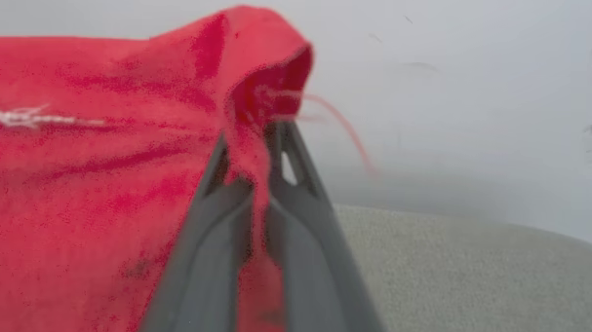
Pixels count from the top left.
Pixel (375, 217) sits 435 mm from the camera.
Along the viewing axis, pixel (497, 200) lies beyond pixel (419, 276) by 218 mm.
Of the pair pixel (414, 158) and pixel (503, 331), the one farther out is pixel (414, 158).
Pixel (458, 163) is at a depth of 560 mm.
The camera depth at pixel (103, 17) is 438 mm.
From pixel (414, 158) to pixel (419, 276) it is 201 mm.
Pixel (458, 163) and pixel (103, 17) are 414 mm apart.
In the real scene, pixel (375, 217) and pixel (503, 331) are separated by 126 mm, point to point.
